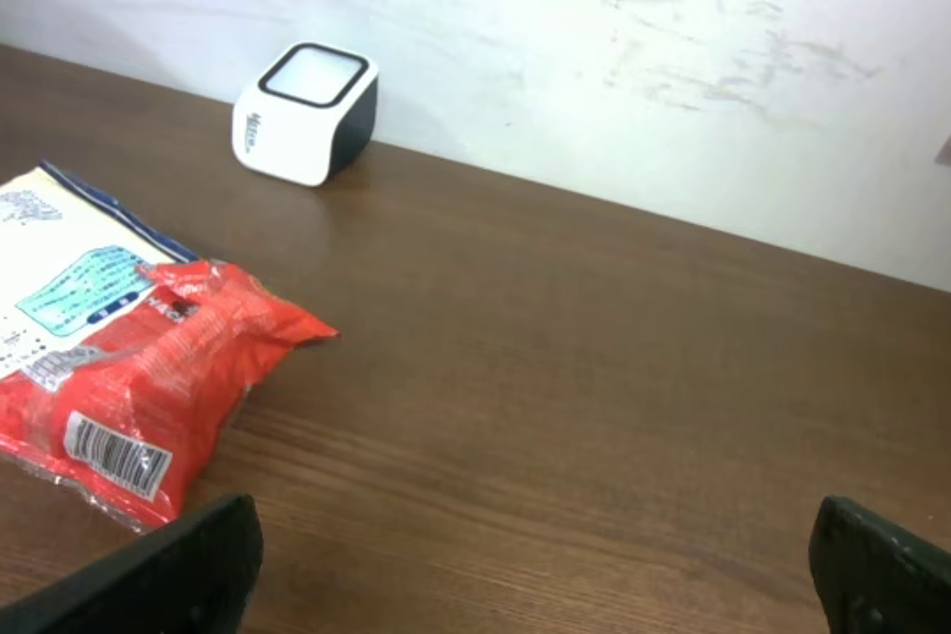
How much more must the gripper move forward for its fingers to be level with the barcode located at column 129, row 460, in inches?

4.3 in

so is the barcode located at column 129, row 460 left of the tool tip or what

yep

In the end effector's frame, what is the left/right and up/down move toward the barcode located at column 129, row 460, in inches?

left by 6.4 in and down by 3.0 in

